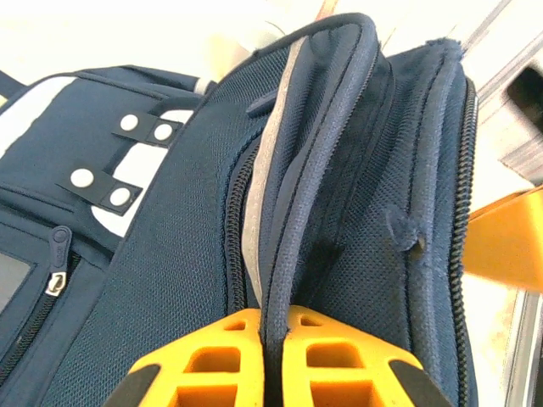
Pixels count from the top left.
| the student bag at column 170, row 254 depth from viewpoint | 13 cm. |
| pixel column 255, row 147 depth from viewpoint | 12 cm. |
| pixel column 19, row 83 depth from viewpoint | 36 cm. |
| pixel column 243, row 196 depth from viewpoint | 12 cm. |
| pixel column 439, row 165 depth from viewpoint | 8 cm. |
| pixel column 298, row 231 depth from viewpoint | 7 cm. |
